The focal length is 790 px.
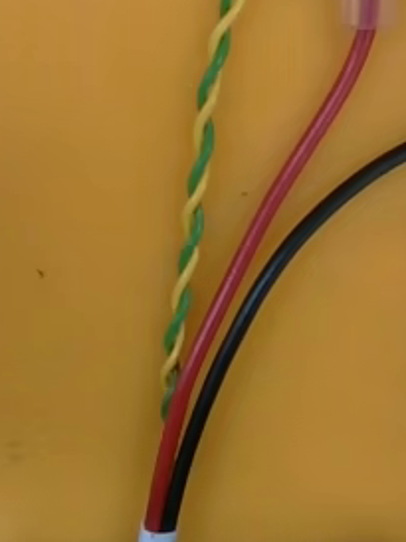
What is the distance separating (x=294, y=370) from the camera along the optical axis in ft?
0.31

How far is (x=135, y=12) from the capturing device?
81 mm

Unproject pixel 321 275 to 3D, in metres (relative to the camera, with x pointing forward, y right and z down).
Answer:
(0.091, 0.014, 0.000)

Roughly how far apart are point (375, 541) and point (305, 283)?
0.120 ft

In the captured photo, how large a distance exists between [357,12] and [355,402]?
4.6cm

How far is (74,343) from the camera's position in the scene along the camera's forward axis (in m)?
0.09

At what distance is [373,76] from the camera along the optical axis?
0.273ft

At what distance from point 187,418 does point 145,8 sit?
48 millimetres

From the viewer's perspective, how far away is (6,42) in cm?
8.2

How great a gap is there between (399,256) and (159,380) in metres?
0.03

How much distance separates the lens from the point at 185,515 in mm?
101

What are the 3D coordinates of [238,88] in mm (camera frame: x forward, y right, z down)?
(84, 4, -20)

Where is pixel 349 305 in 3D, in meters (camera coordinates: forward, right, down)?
(0.092, 0.017, 0.004)

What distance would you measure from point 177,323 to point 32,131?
0.03 meters

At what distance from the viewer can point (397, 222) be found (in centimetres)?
8.9

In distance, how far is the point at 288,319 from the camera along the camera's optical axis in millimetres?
92

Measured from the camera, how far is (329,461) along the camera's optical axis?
9.9cm
